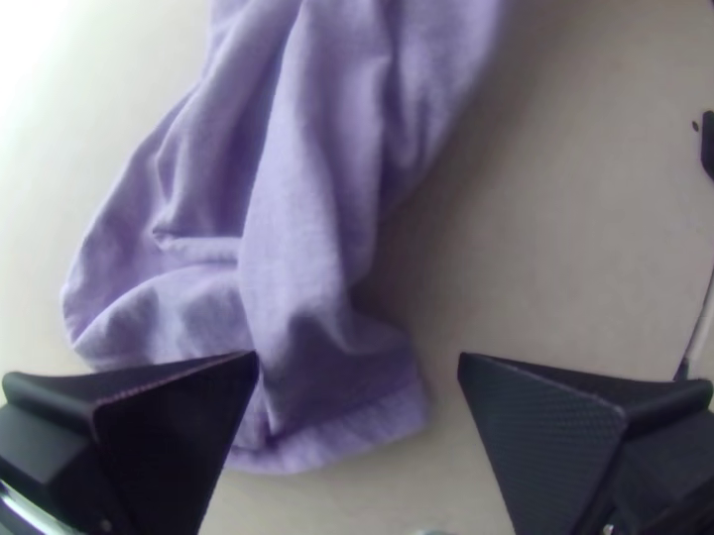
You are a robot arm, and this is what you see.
Would you say the surface at (356, 150) lies more than 50 mm from where the camera is? Answer: yes
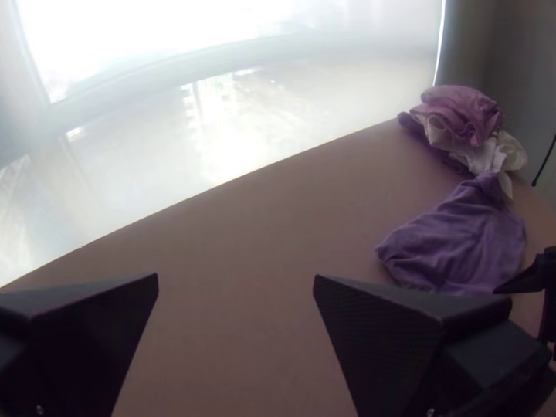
Would you say the surface at (306, 167) lies more than 950 mm from where the camera is? Answer: no
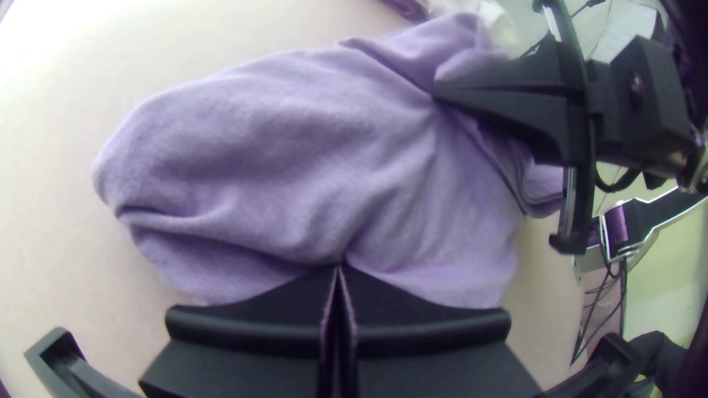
Would you say the surface at (247, 262) lies more than 38 mm from where the camera is? Answer: yes
